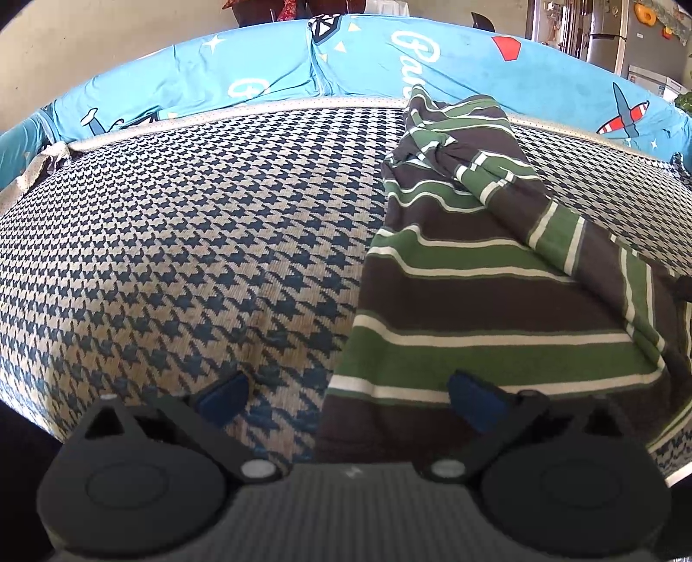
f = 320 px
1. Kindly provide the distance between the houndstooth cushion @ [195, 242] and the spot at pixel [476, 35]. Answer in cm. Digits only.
56.5
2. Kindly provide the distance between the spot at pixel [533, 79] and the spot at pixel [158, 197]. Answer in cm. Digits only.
63.4
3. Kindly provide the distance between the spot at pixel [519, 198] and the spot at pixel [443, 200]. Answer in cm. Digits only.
6.9
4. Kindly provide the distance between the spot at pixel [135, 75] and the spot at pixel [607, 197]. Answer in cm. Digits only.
84.2
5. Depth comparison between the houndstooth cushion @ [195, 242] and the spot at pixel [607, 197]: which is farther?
spot at pixel [607, 197]
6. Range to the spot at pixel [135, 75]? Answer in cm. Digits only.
42.5
